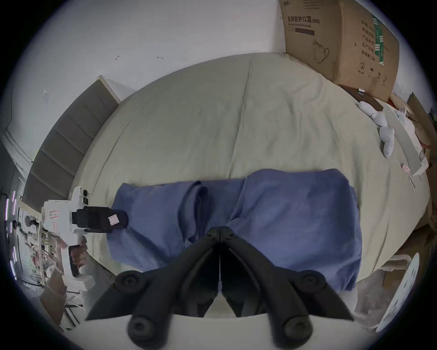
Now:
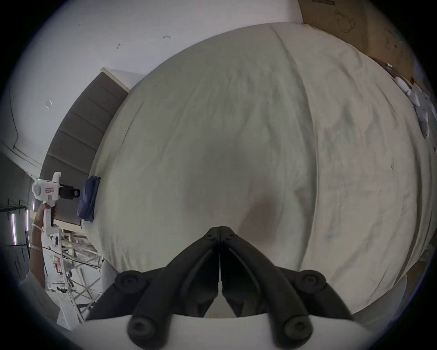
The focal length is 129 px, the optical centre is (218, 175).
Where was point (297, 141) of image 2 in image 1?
[217, 170]
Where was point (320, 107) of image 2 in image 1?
[246, 144]
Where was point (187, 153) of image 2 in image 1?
[151, 172]
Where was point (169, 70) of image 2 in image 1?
[155, 93]
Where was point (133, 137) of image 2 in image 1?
[117, 152]
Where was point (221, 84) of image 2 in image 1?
[185, 120]
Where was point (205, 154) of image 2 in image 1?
[161, 174]
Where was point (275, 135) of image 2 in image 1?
[204, 166]
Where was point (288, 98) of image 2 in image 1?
[224, 136]
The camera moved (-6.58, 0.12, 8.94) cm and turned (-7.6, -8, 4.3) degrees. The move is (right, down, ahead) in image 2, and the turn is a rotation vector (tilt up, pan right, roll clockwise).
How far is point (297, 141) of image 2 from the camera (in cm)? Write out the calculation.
In image 1: (217, 170)
Lens distortion: too large to triangulate
Depth by eye ~ 13.1 cm
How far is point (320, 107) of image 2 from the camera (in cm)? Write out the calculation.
In image 1: (246, 144)
Lens distortion: too large to triangulate
Depth by eye ~ 12.9 cm
